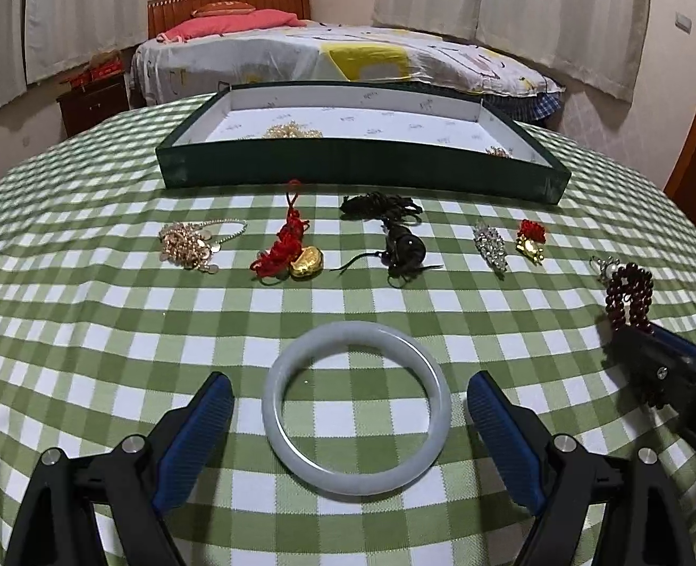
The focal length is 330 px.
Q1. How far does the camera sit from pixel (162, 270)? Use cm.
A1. Looks like 16.0 centimeters.

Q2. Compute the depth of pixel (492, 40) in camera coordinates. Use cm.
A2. It's roughly 126.9 centimeters from the lens.

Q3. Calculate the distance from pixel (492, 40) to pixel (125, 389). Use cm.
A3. Straight line: 197.5 centimeters.

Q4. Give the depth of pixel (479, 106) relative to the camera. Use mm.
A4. Somewhere near 365 millimeters.

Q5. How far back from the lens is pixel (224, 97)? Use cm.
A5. Close to 32.4 centimeters.

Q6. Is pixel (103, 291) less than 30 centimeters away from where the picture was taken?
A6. yes

